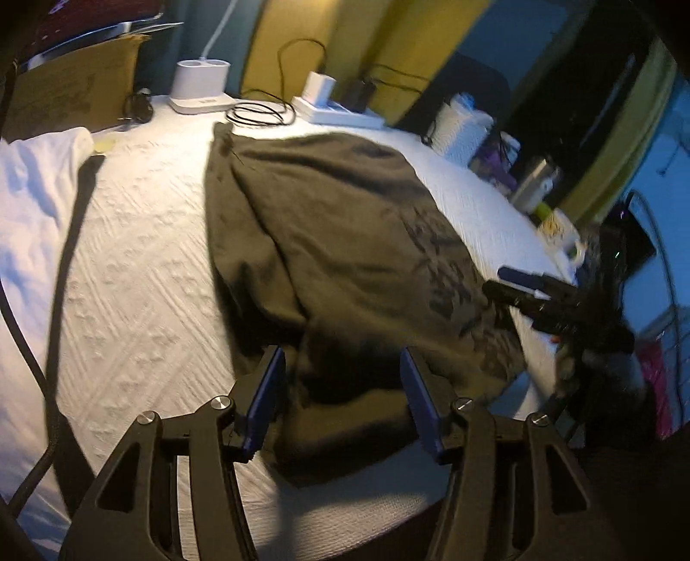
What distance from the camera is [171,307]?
138mm

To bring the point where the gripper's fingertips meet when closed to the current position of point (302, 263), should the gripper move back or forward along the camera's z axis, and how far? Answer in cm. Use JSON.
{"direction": "forward", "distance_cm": 3.7}

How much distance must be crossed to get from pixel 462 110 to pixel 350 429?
60.0 cm

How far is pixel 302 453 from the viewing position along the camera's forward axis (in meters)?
0.108

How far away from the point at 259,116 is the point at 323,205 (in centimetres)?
26.1

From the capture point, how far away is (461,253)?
260mm

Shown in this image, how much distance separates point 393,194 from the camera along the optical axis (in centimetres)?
28.0

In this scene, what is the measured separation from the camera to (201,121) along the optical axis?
0.897ft

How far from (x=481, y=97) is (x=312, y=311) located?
65.4cm

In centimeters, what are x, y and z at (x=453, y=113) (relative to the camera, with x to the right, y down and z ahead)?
(24.3, -37.8, 45.7)

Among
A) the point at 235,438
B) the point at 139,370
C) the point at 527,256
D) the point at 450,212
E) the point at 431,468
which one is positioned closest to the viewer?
the point at 235,438

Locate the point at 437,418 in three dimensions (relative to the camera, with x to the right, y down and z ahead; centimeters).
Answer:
(2.9, 4.1, 7.0)

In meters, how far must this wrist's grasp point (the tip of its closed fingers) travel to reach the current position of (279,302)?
0.046

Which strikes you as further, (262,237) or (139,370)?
(262,237)

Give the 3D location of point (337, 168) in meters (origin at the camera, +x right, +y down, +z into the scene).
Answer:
(-0.006, -0.122, 0.260)

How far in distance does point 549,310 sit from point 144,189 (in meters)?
0.361

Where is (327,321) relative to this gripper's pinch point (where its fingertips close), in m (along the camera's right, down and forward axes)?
(-0.008, -0.016, 0.008)

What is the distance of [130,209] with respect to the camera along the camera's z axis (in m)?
0.159

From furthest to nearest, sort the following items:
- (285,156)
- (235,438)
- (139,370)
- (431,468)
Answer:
1. (285,156)
2. (431,468)
3. (139,370)
4. (235,438)

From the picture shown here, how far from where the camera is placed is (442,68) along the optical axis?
38.2 cm

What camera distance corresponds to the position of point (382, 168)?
0.974 ft

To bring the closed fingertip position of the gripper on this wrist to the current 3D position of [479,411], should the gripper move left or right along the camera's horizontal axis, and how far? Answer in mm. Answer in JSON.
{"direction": "right", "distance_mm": 43}

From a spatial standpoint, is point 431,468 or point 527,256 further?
point 527,256

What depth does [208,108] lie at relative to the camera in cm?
29.2

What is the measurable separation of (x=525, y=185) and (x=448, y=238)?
42.5cm

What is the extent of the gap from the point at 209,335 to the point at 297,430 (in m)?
0.074

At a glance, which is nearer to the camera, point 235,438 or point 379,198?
point 235,438
